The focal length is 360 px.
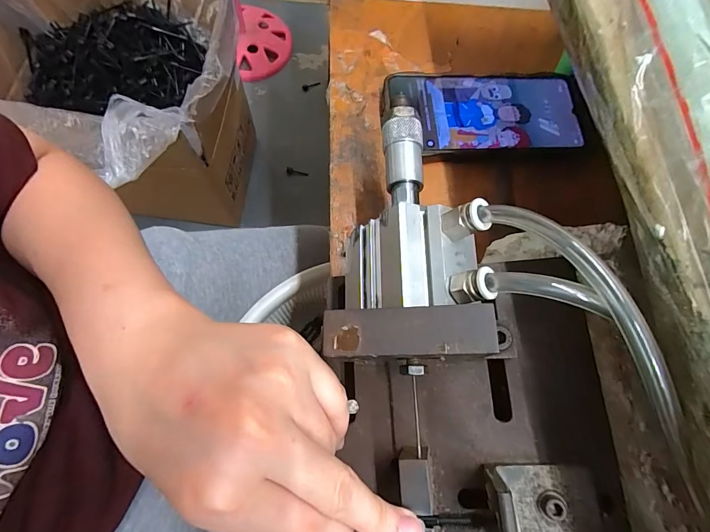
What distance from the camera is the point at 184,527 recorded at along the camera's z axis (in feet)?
1.086

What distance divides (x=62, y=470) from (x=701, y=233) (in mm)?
364

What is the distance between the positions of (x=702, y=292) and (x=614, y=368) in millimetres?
95

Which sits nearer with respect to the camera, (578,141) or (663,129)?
(663,129)

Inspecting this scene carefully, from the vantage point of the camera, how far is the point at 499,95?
0.301 m

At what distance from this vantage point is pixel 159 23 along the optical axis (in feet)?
2.427

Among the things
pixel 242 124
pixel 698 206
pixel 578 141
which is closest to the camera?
pixel 698 206

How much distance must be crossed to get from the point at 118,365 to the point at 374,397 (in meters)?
0.130

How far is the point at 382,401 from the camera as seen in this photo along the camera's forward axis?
20.7cm

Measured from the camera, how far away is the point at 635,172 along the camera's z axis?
0.142 metres

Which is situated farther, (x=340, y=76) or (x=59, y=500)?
(x=340, y=76)

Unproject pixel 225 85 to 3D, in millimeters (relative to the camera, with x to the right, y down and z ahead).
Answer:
(-226, -315, 630)

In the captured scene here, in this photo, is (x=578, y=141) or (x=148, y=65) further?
(x=148, y=65)

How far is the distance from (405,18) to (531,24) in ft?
0.398

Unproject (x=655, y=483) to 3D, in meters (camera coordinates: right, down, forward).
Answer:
(0.152, 0.110, 0.182)

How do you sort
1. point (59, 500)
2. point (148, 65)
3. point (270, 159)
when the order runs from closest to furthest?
point (59, 500), point (148, 65), point (270, 159)

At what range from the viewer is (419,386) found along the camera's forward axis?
204 millimetres

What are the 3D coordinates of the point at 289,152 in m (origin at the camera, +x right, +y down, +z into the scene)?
(-0.197, -0.344, 1.088)

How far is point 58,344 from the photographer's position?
222 millimetres

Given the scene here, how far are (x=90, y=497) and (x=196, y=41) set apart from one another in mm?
807

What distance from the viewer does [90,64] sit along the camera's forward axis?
696 millimetres

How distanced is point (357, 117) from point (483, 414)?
0.779 ft

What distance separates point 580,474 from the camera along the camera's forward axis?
17.3 cm
